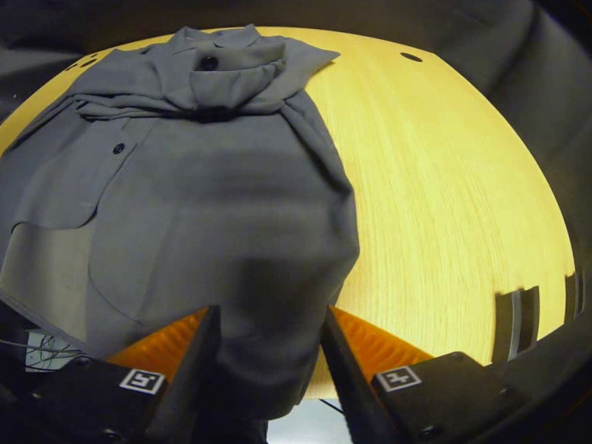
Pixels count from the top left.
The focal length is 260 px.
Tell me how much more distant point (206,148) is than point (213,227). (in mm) 35
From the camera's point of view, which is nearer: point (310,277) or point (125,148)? point (310,277)
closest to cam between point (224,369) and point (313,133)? point (224,369)
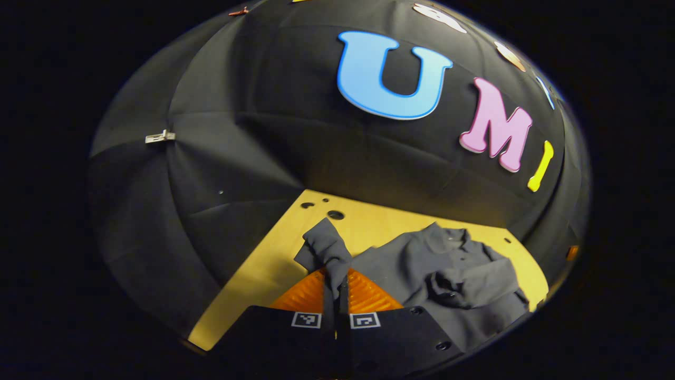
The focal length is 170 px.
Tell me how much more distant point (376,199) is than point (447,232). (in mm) 137
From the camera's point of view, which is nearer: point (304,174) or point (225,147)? point (225,147)
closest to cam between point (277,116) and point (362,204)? point (277,116)
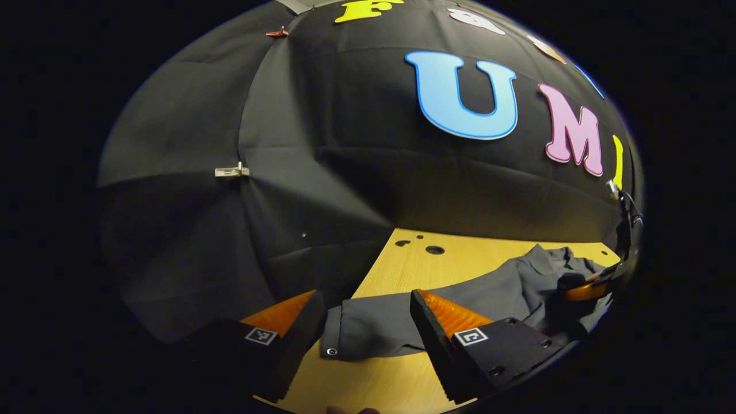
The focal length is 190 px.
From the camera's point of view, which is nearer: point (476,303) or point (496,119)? point (476,303)
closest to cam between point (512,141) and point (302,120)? point (512,141)
